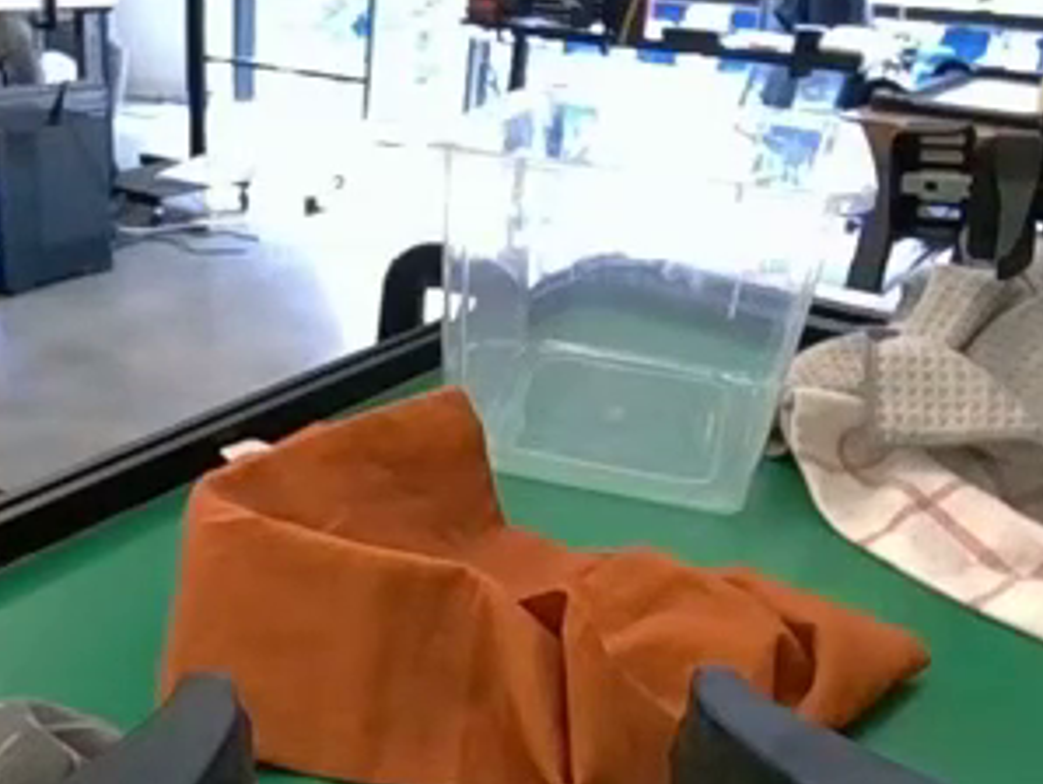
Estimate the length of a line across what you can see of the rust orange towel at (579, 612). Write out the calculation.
Actual span ≈ 24.4 cm
Edge pixels: (184, 552), (921, 665)
Apparent span = √((921 − 184)² + (665 − 552)²) = 746 px
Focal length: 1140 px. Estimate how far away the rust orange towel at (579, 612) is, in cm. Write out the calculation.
Distance from the camera = focal length × actual span ÷ apparent span = 1140 × 24.4 ÷ 746 = 37.3 cm
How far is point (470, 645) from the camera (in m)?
0.340
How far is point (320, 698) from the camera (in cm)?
34.7
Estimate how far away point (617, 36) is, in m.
4.187
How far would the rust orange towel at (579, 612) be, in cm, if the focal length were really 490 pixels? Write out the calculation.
Distance from the camera = focal length × actual span ÷ apparent span = 490 × 24.4 ÷ 746 = 16.0 cm
